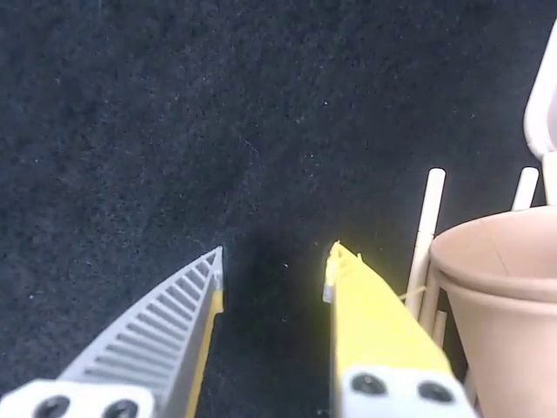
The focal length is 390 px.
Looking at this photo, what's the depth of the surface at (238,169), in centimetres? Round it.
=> ~15 cm.
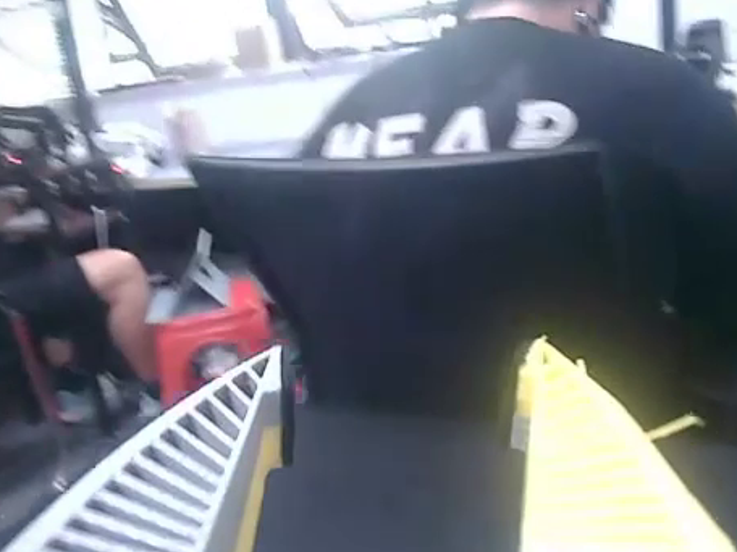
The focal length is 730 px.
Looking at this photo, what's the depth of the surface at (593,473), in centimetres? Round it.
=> ~9 cm.
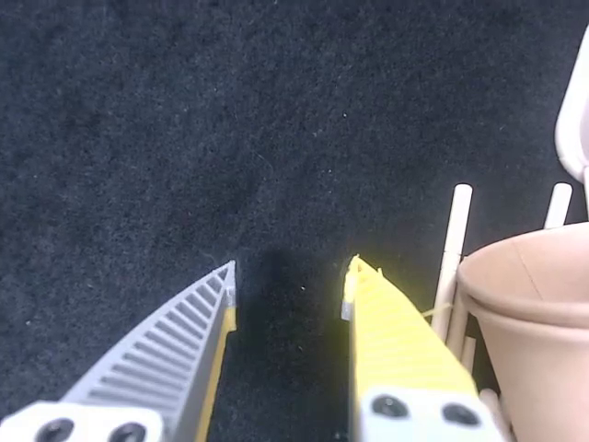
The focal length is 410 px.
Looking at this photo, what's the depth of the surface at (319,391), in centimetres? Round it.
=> ~15 cm.
